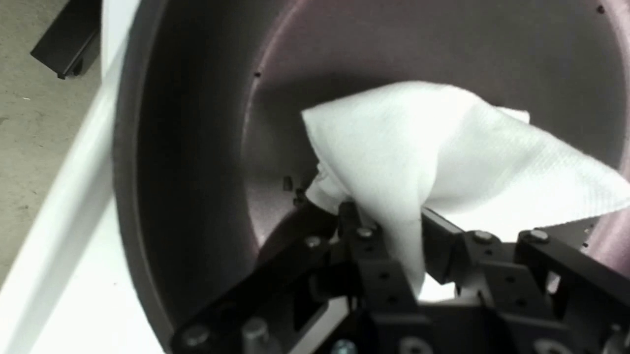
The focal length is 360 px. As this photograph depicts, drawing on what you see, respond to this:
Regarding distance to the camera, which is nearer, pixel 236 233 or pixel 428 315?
pixel 428 315

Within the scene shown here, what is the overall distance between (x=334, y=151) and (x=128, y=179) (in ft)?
0.274

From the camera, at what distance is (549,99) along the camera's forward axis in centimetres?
21.3

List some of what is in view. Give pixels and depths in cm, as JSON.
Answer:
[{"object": "white towel", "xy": [393, 142], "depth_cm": 15.2}]

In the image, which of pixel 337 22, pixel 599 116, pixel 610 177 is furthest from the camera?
pixel 599 116

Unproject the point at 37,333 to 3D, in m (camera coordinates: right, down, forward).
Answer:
(-0.138, 0.077, 0.180)

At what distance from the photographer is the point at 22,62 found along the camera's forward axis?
0.826m

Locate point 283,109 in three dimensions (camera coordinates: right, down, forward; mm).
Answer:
(-17, -37, 191)

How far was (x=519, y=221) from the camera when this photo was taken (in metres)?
0.162

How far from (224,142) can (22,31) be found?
93.2 cm

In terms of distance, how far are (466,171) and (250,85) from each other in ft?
0.372

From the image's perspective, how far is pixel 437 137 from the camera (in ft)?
0.524

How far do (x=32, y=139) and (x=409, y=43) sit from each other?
98.9 centimetres

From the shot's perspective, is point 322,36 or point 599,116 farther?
point 599,116

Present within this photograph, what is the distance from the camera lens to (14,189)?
0.880 meters

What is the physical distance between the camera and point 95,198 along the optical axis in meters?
0.168

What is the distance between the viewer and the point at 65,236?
0.526 feet

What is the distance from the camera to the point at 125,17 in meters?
0.165
